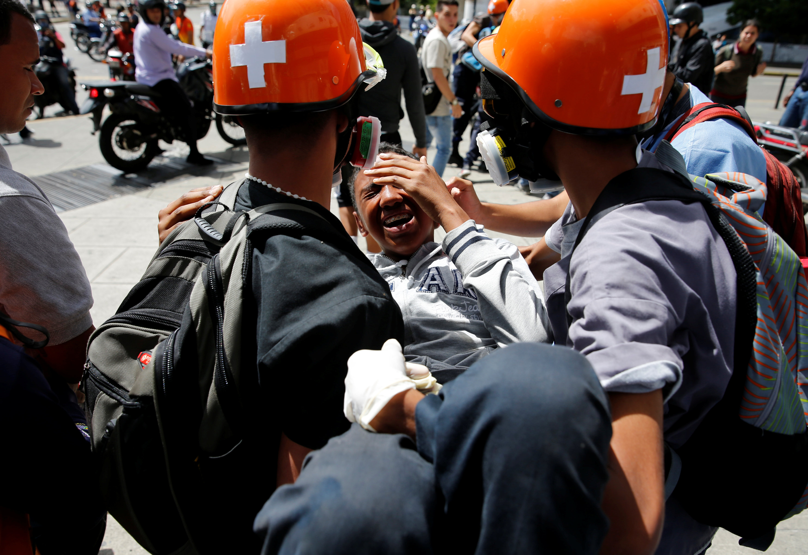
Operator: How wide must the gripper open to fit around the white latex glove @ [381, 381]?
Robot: ~10.1 centimetres
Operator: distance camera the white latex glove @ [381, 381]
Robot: ~114.0 centimetres
